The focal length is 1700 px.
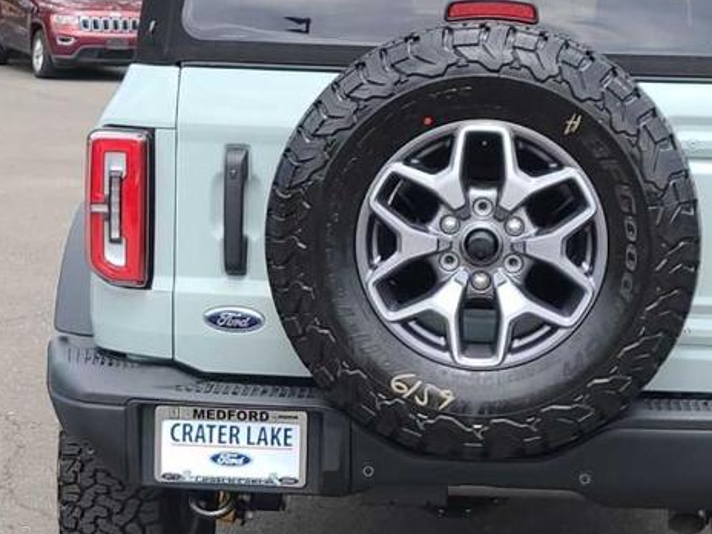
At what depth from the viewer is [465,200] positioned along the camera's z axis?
137 inches

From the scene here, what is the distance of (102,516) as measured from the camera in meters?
4.11

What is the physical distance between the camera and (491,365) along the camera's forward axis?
3.50m

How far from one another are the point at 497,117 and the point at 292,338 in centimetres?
63

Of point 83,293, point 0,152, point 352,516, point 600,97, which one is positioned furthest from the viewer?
point 0,152

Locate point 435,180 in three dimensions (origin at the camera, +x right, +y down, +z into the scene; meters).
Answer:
(0.16, -0.18, 3.48)

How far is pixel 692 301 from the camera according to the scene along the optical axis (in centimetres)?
359

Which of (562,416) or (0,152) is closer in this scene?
(562,416)

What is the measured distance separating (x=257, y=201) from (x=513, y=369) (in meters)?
0.72

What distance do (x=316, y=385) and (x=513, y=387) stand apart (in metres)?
0.49

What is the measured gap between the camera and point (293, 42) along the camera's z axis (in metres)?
3.85

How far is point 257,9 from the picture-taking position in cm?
391

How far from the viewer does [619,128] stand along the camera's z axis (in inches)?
133

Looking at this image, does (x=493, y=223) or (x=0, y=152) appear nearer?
(x=493, y=223)

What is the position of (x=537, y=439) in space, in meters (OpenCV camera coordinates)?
(0.37, 0.35, 3.45)

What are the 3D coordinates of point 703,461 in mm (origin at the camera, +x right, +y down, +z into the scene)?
(747, 418, 3619)

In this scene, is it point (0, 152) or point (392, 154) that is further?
point (0, 152)

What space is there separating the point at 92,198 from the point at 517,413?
114cm

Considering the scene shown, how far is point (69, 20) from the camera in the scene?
73.7 feet

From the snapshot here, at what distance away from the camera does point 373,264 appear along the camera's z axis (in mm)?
3541

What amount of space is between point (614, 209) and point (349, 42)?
79 cm

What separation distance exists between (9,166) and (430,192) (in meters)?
10.2

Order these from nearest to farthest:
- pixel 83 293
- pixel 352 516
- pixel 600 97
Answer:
pixel 600 97 → pixel 83 293 → pixel 352 516
